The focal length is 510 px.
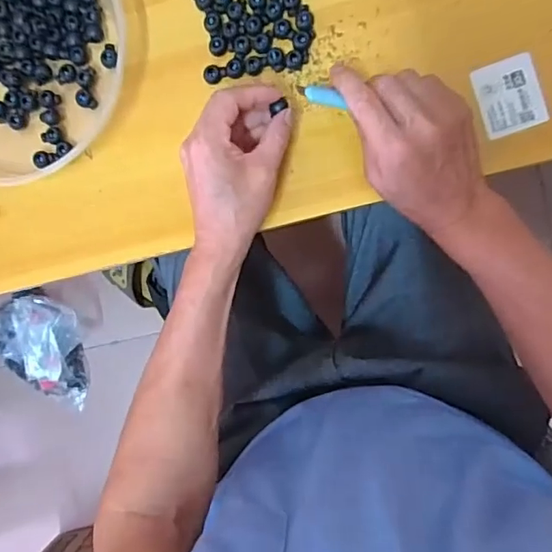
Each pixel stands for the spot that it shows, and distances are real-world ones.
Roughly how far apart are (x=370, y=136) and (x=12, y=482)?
107.3cm

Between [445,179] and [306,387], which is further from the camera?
[306,387]

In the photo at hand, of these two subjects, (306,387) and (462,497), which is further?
(306,387)

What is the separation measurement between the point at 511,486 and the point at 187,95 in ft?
1.323

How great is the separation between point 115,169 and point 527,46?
1.208 ft

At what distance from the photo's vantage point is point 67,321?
92.4cm

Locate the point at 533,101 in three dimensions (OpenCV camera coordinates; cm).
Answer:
(21.0, -14.2, 45.3)

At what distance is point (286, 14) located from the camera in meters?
0.459

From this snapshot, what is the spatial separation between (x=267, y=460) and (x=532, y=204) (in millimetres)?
745

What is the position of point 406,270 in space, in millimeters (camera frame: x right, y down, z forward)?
(134, -4, 548)

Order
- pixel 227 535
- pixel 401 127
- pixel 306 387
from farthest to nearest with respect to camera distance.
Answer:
pixel 306 387 > pixel 401 127 > pixel 227 535

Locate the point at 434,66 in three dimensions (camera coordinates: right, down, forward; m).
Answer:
(0.132, -0.175, 0.460)

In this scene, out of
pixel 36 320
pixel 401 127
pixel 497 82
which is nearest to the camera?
pixel 401 127

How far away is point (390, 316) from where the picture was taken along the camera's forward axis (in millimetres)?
563

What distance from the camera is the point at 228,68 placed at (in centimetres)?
45.8

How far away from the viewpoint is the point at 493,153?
0.471 m

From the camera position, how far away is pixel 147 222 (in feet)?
1.598

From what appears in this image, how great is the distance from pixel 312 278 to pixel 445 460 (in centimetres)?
77.2

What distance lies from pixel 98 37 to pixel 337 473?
1.372ft

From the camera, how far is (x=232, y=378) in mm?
547

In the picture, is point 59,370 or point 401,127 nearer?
point 401,127

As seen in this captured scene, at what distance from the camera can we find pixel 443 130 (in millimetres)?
390

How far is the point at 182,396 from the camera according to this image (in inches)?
15.33
